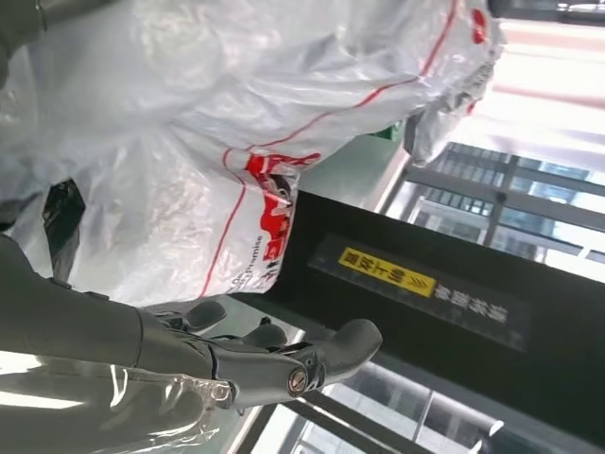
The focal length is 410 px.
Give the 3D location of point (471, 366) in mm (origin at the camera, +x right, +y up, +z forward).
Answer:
(111, -93, 277)

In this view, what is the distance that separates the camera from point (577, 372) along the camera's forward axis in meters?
0.268

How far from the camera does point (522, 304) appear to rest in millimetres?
299

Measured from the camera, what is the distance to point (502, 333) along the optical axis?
0.288 meters

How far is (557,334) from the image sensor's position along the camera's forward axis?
0.283 m

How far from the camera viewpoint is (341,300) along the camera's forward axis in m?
0.317

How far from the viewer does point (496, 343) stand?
0.932ft

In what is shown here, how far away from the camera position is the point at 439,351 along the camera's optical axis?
286mm

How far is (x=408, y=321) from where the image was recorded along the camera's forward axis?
0.301 metres

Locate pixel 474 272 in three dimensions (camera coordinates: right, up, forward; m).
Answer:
(0.129, -0.035, 0.319)

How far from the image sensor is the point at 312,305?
0.317 metres

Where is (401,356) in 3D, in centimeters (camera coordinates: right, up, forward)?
(6.8, -9.0, 28.7)
